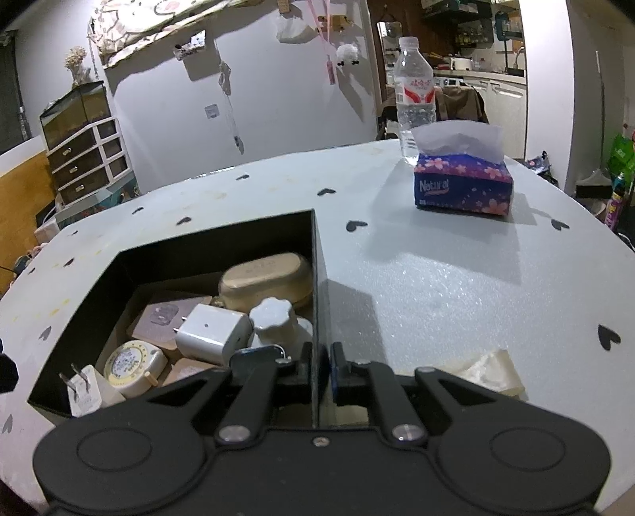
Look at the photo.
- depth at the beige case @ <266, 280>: 0.206 m
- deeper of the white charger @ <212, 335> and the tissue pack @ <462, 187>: the tissue pack
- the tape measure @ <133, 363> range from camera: 0.186 m
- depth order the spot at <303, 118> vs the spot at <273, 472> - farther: the spot at <303, 118>
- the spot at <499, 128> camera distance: 0.266 m
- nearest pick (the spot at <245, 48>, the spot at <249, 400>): the spot at <249, 400>
